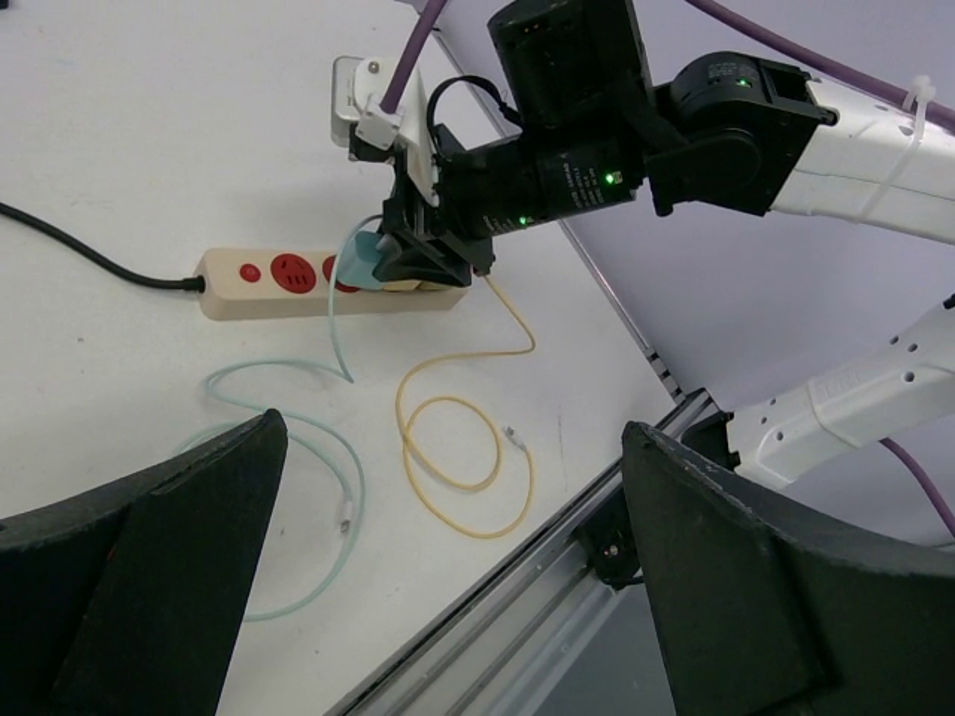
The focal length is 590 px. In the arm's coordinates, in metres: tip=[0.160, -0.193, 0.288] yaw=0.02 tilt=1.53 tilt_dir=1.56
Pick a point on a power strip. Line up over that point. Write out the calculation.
Power strip: at (249, 282)
Going straight down, the gripper lands at: (176, 624)
Error right in the image ≈ -0.026 m, after correcting for the viewing angle (in raw pixels, the point is right of the landing spot)
Error up in the image ≈ 0.228 m
Image right, in the arm's axes = (cos(yaw), sin(yaw)) = (cos(0.02), sin(0.02)) = (1.000, 0.020)
Image up, in the arm's axes = (-sin(yaw), cos(yaw)) = (-0.020, 1.000)
Move = error right * image right + error up * image up = -0.026 * (1.000, 0.020) + 0.228 * (-0.020, 1.000) = (-0.031, 0.227) m
Target = tip + move = (0.160, -0.193) + (-0.031, 0.227) = (0.129, 0.034) m
Distance to move = sqrt((-0.031)^2 + 0.227^2) = 0.229 m
Already lined up (within 0.02 m)? 0.229 >= 0.02, so no
